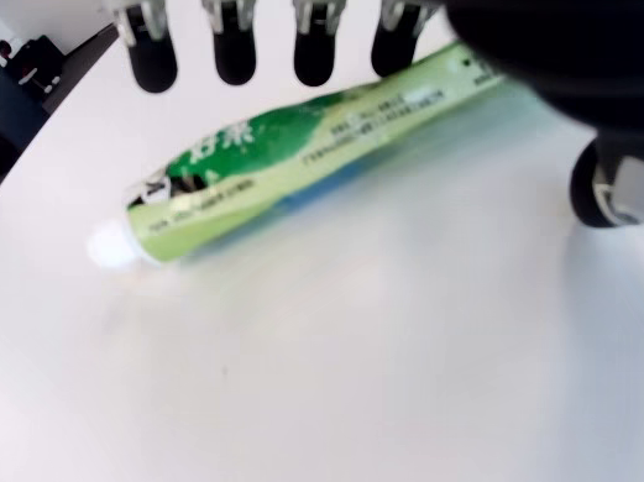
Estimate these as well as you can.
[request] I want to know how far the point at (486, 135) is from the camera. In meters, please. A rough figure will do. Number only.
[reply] 0.15
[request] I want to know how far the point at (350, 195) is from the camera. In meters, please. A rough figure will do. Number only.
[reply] 0.16
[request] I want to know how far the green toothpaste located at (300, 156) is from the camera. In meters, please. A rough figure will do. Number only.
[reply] 0.15
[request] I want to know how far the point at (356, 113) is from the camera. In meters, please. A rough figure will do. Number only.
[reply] 0.15
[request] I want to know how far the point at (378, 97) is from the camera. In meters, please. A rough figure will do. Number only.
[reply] 0.15
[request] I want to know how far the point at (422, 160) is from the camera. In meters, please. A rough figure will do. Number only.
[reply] 0.16
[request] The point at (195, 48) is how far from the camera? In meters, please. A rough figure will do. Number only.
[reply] 0.34
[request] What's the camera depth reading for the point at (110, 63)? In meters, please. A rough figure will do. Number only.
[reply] 0.47
